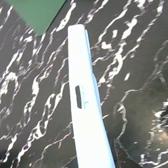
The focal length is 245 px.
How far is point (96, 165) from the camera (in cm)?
8.0
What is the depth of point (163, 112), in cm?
28.0
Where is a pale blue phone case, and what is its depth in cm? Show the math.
Position in the image: (87, 121)
Endpoints: (75, 143), (108, 139)
Size in pixels = √((108 - 75)² + (143 - 139)²) = 33 px
Real size ≈ 1.2 cm
Depth = focal length · real size / size in pixels = 245 · 1.2 / 33 = 8.9 cm
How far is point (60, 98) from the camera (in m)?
0.380
